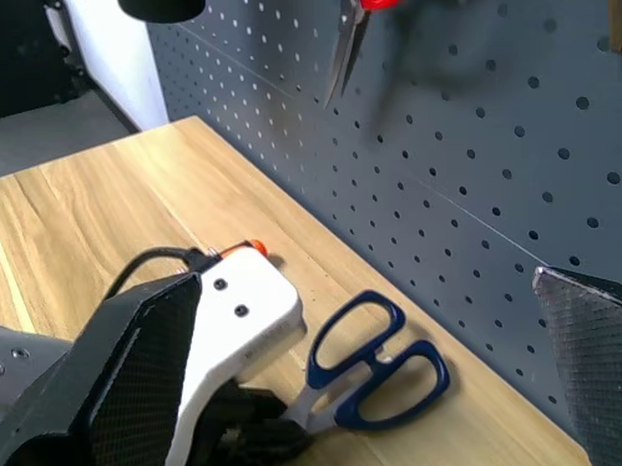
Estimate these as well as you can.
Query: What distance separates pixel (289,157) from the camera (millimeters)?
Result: About 458 millimeters.
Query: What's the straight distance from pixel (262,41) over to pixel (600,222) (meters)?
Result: Approximately 0.296 meters.
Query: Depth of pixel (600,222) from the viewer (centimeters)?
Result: About 22.6 centimeters from the camera.
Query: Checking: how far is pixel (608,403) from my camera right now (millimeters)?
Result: About 76 millimeters from the camera.
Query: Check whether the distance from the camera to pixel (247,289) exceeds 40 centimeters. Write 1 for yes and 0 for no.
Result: 0
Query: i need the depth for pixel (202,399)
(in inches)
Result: Its depth is about 7.5 inches.
